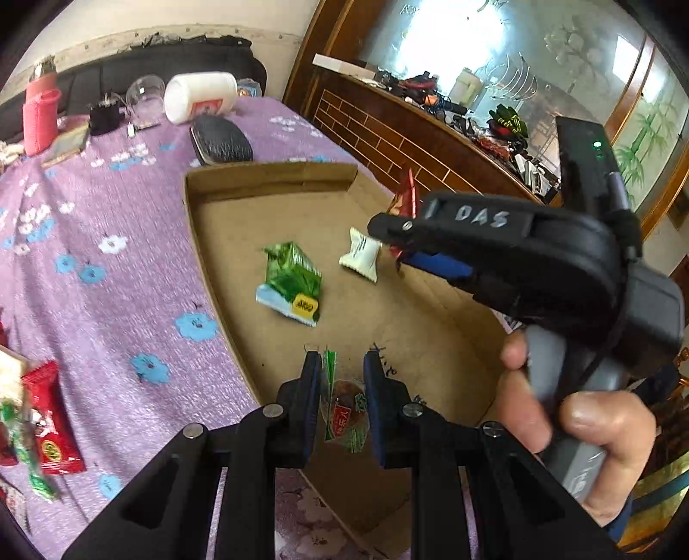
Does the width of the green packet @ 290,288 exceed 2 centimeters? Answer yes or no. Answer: Yes.
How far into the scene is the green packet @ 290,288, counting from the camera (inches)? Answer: 6.4
